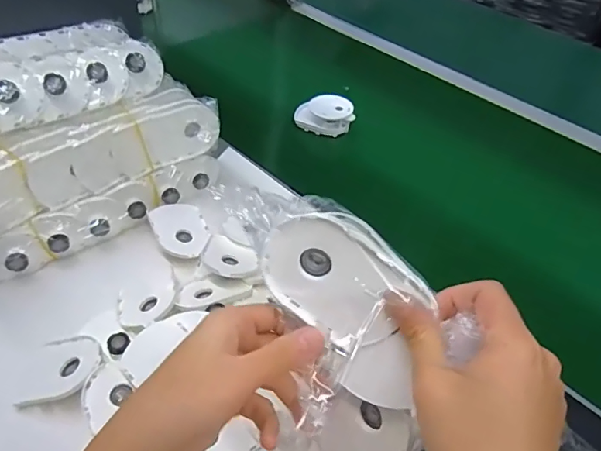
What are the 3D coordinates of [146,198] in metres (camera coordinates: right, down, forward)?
(-0.170, -0.030, 0.528)

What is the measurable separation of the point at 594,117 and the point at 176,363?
2.37 metres

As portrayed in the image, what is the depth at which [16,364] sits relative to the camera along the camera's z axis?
41.8 centimetres

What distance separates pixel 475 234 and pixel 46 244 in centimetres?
113.7

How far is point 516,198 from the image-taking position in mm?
1292

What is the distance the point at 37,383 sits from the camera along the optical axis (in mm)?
406

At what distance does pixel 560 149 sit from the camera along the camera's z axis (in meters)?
1.21

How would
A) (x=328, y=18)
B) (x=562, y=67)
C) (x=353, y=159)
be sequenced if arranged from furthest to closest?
(x=562, y=67) → (x=353, y=159) → (x=328, y=18)

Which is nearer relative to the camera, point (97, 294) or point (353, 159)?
point (97, 294)

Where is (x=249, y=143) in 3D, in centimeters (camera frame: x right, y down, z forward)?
(-12.7, -20.5, 119.7)

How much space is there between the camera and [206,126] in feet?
1.71

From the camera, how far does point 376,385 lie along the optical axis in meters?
0.27

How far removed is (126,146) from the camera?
49.0 centimetres

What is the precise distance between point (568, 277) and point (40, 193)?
1.25 m

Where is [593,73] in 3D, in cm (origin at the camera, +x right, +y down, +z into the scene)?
(125.1, -64.9, 202.6)

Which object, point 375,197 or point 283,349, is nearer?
point 283,349

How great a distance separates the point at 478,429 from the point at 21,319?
0.42 meters

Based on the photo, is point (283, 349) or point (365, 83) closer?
point (283, 349)

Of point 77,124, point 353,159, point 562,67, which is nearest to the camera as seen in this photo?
point 77,124

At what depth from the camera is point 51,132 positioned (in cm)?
45.8

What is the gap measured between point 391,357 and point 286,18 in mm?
1012

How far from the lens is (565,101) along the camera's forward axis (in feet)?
7.01

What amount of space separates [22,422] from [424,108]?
1160 millimetres
